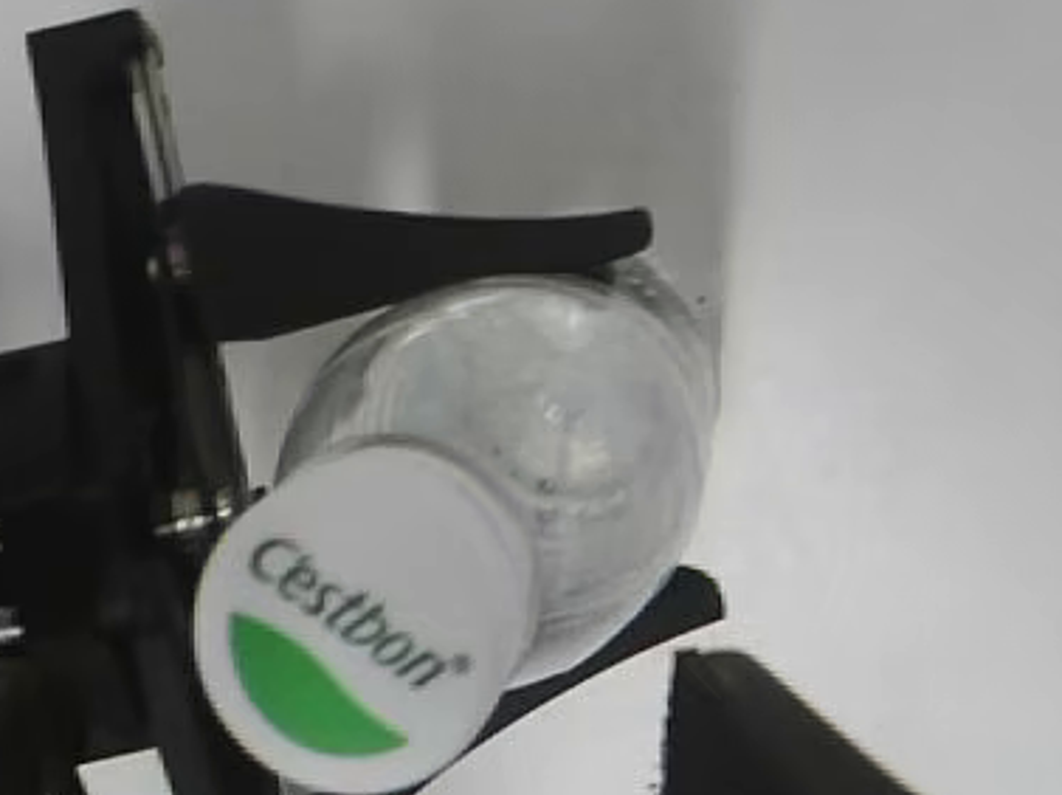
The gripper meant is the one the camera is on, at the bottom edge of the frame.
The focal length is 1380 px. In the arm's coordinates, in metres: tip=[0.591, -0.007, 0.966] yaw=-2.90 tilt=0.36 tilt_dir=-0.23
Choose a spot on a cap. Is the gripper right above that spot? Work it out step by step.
Cap: at (356, 641)
Where the gripper would land: (396, 699)
Offset right in the image ≈ -0.004 m
Offset up in the image ≈ 0.005 m
Image right, in the arm's axes = (cos(yaw), sin(yaw)) = (cos(-2.90), sin(-2.90)) = (-0.971, -0.239)
Image up, in the arm's axes = (-sin(yaw), cos(yaw)) = (0.239, -0.971)
Move = offset right × image right + offset up × image up = -0.004 × (-0.971, -0.239) + 0.005 × (0.239, -0.971) = (0.005, -0.004) m
New position = tip + move = (0.591, -0.007) + (0.005, -0.004) = (0.596, -0.011) m
Length of the move = √(0.005² + (-0.004)²) = 0.006 m
Lined up (within 0.02 m)? 0.006 < 0.02, so yes
